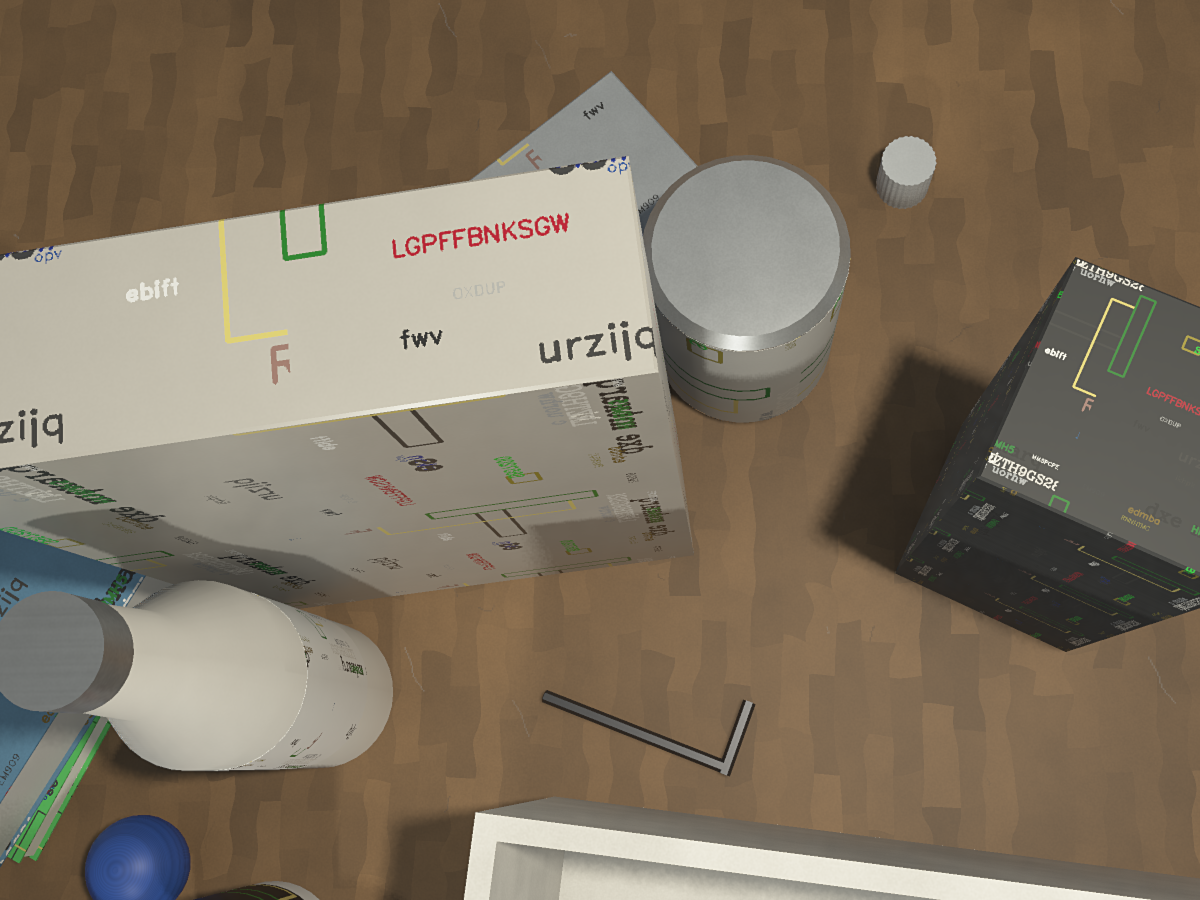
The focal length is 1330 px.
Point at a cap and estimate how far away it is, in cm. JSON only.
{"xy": [905, 172], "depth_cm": 55.8}
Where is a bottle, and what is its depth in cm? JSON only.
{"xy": [201, 676], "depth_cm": 38.7}
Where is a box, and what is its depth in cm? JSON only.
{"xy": [349, 393], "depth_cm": 29.8}
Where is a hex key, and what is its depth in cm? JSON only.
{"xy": [659, 739], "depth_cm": 53.5}
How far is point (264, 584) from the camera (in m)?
0.496
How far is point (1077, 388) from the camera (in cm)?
36.2
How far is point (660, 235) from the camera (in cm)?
47.1
